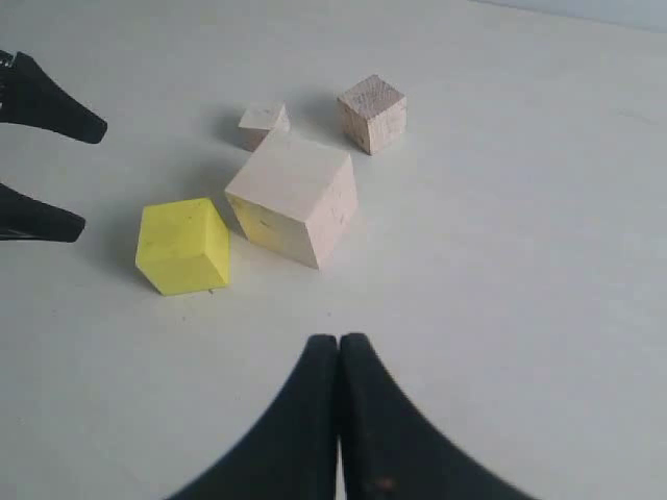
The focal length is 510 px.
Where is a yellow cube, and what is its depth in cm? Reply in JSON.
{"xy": [183, 234], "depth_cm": 43.0}
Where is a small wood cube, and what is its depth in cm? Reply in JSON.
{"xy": [373, 108], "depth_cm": 50.1}
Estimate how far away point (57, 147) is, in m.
0.608
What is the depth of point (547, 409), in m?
0.371
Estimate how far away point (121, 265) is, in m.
0.501
